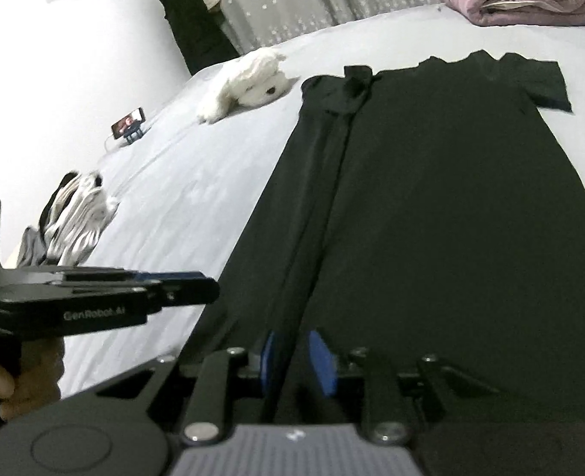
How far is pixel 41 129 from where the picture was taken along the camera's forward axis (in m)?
1.323

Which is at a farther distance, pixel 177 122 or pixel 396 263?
pixel 177 122

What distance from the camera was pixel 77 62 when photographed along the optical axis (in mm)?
1466

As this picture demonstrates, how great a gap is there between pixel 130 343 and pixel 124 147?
1060 millimetres

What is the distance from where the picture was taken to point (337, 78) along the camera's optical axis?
1.718 feet

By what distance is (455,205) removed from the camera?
237 mm

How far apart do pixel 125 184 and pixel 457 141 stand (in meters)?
0.708

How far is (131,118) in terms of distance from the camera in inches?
44.78

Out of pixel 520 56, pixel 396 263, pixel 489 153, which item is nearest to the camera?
pixel 396 263

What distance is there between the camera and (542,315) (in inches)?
5.77

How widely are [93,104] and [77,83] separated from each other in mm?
200

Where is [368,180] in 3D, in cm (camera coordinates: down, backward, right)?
(-5.7, -30.6, 7.5)

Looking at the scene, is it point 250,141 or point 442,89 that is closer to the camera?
point 442,89

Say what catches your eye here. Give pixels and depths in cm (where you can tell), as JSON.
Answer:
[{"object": "stand", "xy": [133, 137]}, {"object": "garment", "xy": [438, 207], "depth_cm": 24.4}]

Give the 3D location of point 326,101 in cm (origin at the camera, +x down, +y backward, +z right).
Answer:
(-21.9, -47.8, 5.3)

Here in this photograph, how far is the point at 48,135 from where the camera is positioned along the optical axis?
135.8cm

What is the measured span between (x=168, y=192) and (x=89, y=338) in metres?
0.283

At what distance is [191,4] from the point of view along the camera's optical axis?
6.398 ft
